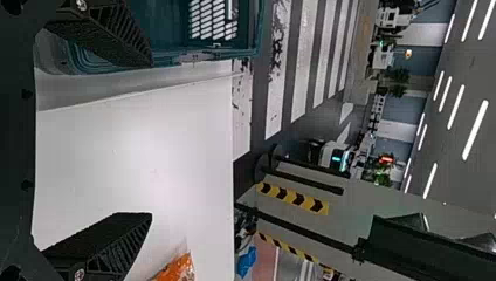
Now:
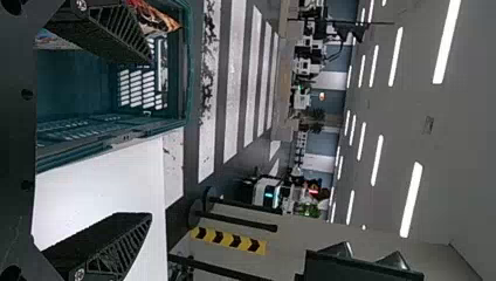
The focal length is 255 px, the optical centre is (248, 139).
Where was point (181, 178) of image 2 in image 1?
[249, 134]
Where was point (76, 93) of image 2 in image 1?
[151, 22]
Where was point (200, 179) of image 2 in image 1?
[267, 136]
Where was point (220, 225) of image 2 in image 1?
[284, 182]
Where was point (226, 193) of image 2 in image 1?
[292, 153]
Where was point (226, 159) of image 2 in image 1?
[293, 119]
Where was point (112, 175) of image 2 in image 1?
[185, 109]
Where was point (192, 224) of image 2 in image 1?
[257, 179]
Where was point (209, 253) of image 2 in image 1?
[272, 207]
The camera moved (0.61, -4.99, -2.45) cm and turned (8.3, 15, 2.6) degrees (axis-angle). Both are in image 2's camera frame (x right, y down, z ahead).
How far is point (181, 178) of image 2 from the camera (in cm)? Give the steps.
Same point in image 1: (249, 134)
Lens distortion: small
Without the rotation = (249, 134) rotated by (-8.3, -15, -2.6) degrees = (181, 173)
Shift in y = 173 - 178 = -5 px, too small to triangulate
Depth by eye ≈ 234.6 cm
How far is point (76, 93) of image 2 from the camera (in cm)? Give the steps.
Same point in image 1: (151, 22)
Lens distortion: small
Without the rotation = (151, 22) rotated by (-8.3, -15, -2.6) degrees = (67, 57)
Shift in y = 57 - 93 = -36 px
Pixels from centre = 57 - 139 = -82 px
Depth = (focal length · move down - pixels from centre · move ahead) / shift = (255 · (-4.99) - (-82) · (-2.45)) / (-36) = (-1272.45 - 200.9) / (-36) = -1473.35 / (-36) = 40.9 cm
